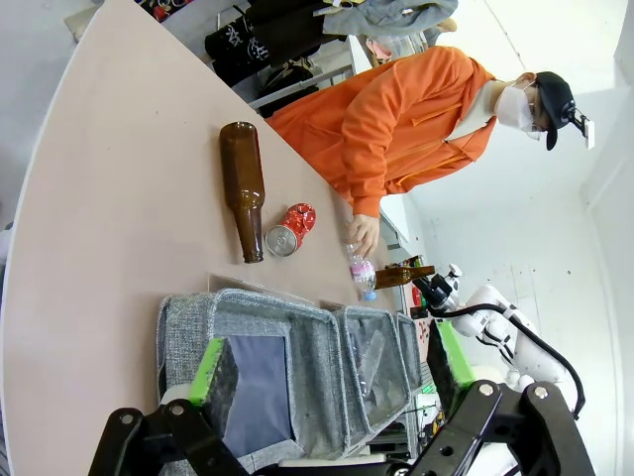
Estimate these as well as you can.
**teleop here, will the red can fit between the pads at 0.1 metres open?**
Yes

**How far off is the red can from whoever took this picture?**
0.535 metres

